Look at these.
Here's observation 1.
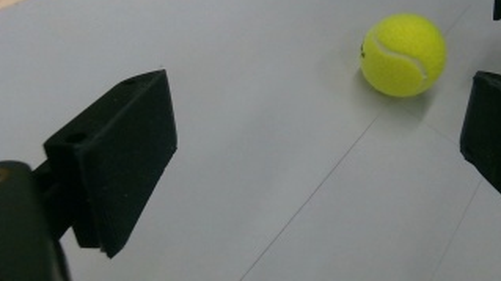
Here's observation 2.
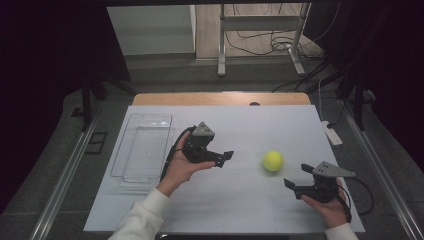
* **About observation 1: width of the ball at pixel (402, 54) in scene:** 63 millimeters
